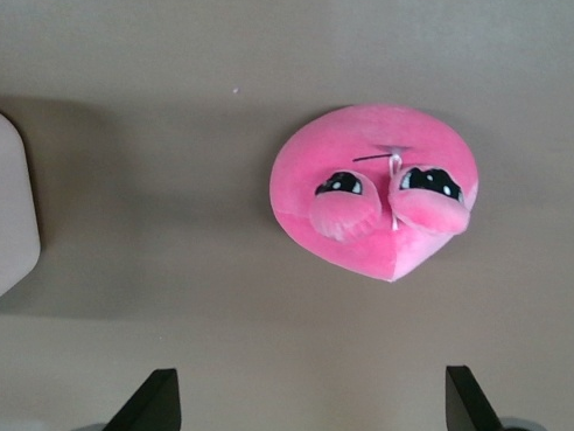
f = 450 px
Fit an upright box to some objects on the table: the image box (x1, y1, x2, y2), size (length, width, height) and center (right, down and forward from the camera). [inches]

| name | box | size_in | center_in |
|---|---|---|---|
| pink plush toy | [271, 105, 478, 281] | [6.2, 5.5, 7.6] | [2.7, -1.1, 14.9] |

